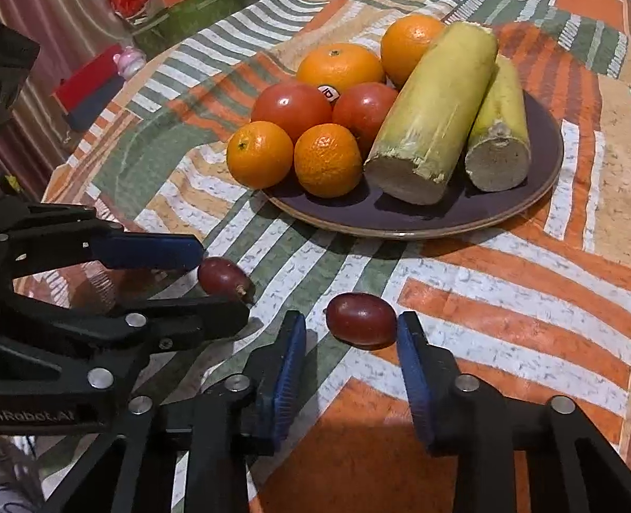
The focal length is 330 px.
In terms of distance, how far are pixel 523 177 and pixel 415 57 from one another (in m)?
0.099

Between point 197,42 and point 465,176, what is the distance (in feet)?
1.223

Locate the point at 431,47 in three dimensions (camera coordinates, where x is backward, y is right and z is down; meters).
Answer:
(-0.133, 0.056, -0.106)

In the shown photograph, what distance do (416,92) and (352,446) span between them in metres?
0.144

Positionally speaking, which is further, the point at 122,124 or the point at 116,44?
the point at 116,44

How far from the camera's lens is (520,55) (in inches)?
8.66

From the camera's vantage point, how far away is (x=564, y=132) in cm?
14.8

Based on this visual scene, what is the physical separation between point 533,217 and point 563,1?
43.0 cm

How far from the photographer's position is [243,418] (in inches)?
2.81

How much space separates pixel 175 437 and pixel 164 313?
4.9 centimetres

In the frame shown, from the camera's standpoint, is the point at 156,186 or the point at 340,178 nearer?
the point at 340,178

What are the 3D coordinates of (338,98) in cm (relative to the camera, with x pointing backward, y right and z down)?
(-16.8, 1.1, -8.9)

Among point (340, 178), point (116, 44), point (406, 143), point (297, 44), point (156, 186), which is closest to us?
point (406, 143)

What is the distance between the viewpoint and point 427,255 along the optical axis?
135 mm

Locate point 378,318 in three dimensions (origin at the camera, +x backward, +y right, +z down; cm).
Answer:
(-11.5, 2.2, 2.3)

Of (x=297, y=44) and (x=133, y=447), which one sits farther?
(x=297, y=44)

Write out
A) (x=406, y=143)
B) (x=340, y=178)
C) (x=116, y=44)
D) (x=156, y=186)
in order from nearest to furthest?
(x=406, y=143), (x=340, y=178), (x=156, y=186), (x=116, y=44)

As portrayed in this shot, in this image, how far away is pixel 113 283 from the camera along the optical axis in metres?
0.168

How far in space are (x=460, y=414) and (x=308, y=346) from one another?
70 millimetres

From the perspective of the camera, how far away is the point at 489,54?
0.415 ft

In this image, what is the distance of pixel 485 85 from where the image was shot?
129 millimetres

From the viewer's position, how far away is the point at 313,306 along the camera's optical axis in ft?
0.452

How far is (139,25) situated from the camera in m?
1.093
